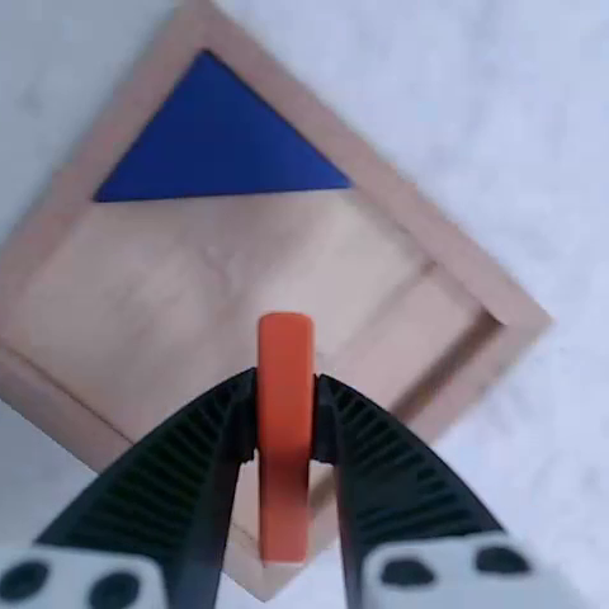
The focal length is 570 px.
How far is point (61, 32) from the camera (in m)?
0.144
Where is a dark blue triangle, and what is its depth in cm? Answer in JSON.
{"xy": [221, 136], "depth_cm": 14.8}
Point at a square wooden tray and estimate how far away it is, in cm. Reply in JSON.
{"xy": [41, 241], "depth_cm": 15.5}
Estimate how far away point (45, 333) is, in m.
0.161
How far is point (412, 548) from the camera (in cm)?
7.6
